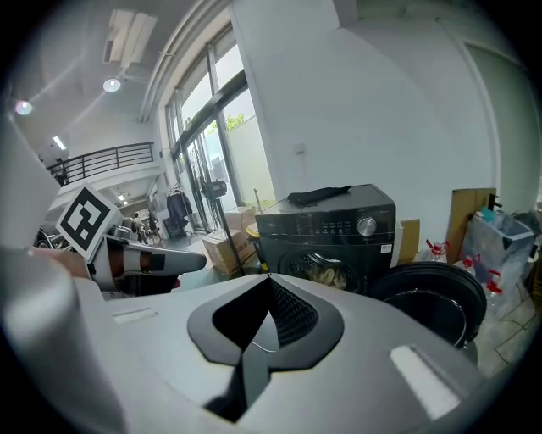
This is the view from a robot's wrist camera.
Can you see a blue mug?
no
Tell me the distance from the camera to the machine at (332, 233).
roughly 0.4 meters
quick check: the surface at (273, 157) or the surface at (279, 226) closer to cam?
the surface at (279, 226)
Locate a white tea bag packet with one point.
not in this picture
